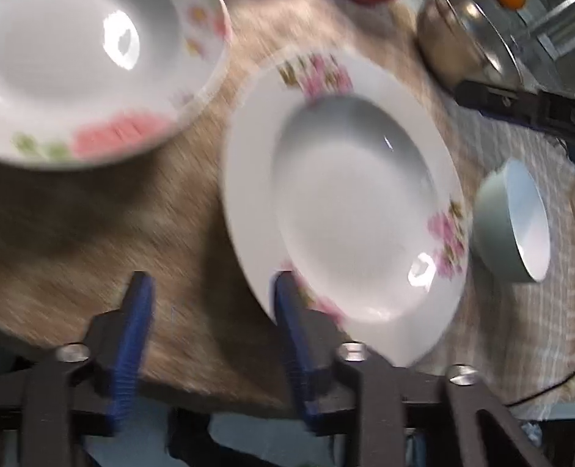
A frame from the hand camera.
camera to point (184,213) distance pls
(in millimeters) 184 mm
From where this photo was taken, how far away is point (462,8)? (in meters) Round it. 0.35 m
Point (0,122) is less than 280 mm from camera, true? yes
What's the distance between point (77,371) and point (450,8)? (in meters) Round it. 0.37 m
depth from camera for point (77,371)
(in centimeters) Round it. 7 cm
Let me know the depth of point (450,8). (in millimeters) 279 mm
